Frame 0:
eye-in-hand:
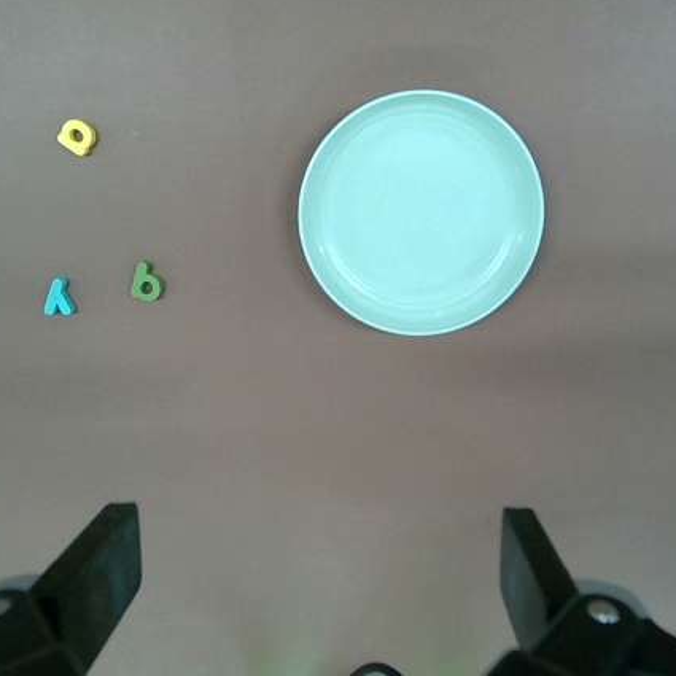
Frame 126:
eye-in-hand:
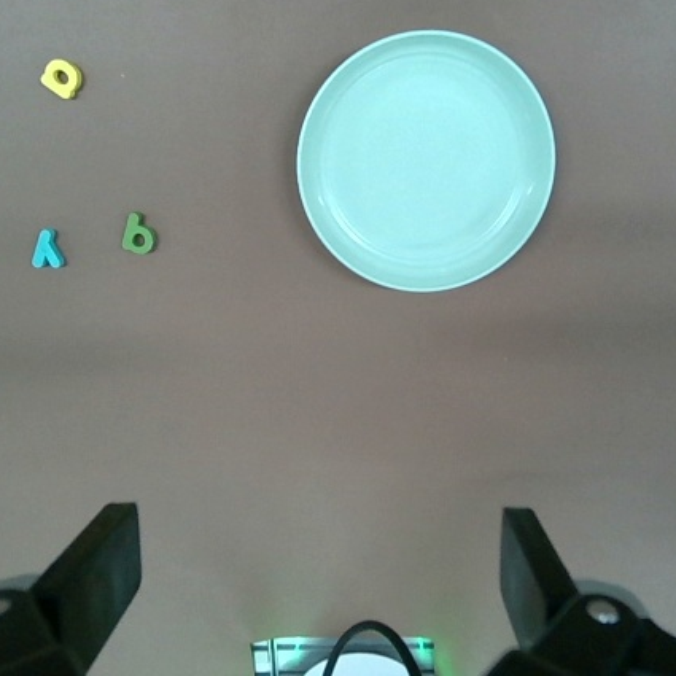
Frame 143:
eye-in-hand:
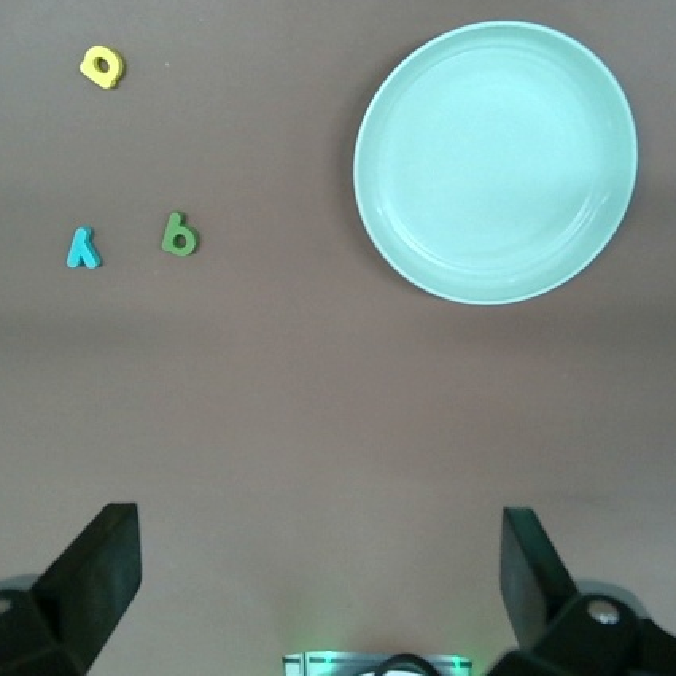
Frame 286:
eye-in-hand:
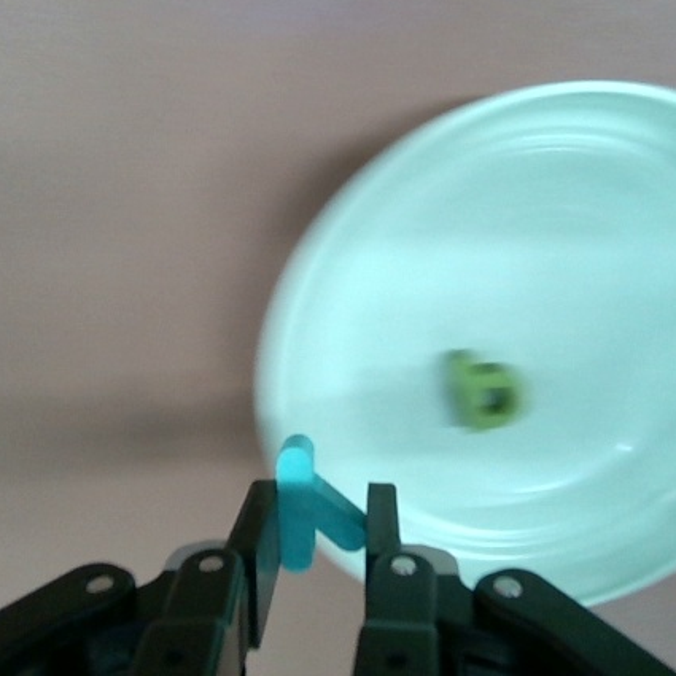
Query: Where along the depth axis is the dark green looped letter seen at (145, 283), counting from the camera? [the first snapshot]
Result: 53.7 centimetres.
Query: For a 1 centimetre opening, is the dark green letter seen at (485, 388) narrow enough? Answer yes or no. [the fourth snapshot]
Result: No.
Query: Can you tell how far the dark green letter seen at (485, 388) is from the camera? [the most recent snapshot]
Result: 22.6 centimetres.
